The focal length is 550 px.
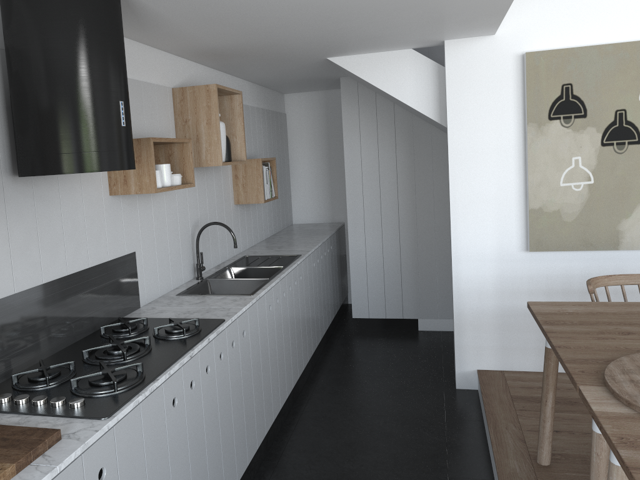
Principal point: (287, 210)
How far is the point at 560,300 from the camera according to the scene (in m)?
3.49

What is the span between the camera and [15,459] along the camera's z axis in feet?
4.51

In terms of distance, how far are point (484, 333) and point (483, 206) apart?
0.84 metres

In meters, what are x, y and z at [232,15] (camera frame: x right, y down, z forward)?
(-0.26, -0.90, 2.57)

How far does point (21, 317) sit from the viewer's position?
2.06 metres

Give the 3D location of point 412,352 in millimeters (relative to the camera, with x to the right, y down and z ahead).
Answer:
(1004, 1138, 4431)

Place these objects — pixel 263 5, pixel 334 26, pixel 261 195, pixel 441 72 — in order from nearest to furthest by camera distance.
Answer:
pixel 263 5
pixel 334 26
pixel 441 72
pixel 261 195

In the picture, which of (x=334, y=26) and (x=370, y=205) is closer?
(x=334, y=26)

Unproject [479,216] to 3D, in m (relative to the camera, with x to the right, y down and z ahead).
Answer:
(1.23, 0.04, 3.56)

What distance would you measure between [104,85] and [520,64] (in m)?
2.58

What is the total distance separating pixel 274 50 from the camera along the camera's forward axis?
3455 millimetres

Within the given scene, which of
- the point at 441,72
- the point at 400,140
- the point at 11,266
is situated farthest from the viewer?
the point at 400,140

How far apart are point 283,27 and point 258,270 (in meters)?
1.66

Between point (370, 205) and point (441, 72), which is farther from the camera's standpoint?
point (370, 205)

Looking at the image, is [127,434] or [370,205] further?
[370,205]

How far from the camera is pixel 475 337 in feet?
12.0

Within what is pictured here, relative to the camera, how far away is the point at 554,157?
3.35m

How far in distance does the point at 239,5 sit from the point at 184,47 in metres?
0.90

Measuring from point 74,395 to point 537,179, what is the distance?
285 centimetres

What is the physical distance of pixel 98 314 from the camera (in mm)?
2527

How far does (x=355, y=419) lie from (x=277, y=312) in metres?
0.82

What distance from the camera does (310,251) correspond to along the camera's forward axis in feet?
14.0

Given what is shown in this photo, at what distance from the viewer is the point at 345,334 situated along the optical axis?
498 centimetres
